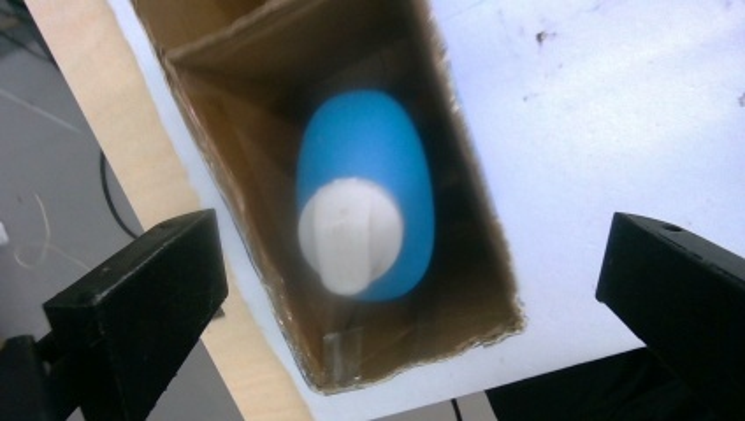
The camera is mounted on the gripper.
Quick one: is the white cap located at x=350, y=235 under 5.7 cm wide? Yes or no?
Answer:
Yes.
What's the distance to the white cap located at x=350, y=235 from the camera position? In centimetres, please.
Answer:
10.9 cm.
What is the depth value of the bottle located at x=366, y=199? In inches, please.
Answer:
4.4 in.
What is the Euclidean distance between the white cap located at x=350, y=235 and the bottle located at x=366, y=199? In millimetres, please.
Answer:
12 mm.
